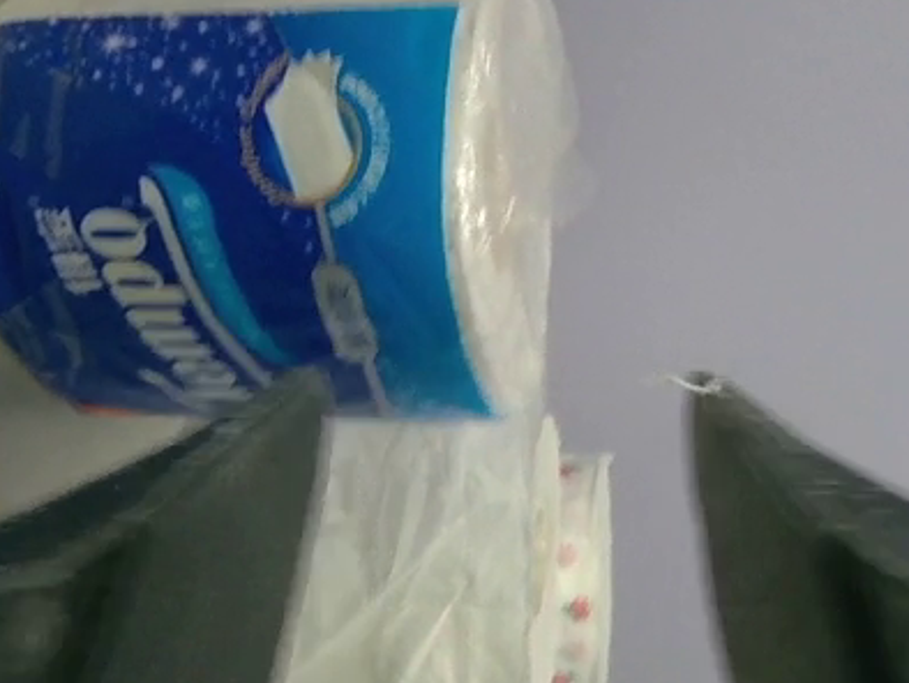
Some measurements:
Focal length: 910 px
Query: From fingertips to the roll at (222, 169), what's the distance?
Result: 0.076 m
